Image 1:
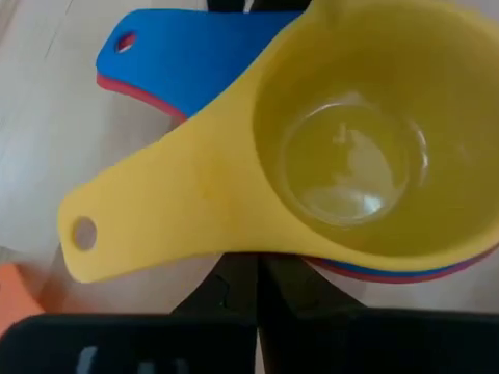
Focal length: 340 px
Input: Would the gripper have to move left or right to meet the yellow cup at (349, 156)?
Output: Right
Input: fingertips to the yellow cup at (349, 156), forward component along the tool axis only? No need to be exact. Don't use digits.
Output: Three centimetres
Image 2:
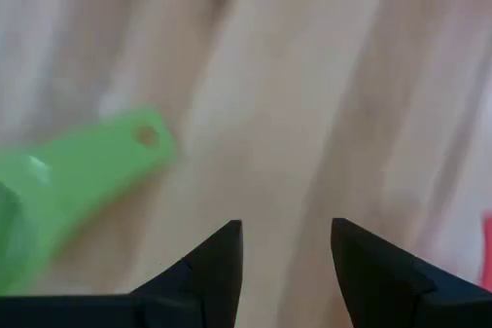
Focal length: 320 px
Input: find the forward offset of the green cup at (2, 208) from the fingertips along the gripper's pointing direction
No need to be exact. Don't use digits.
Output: Five centimetres
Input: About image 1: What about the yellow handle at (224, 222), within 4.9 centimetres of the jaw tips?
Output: Yes
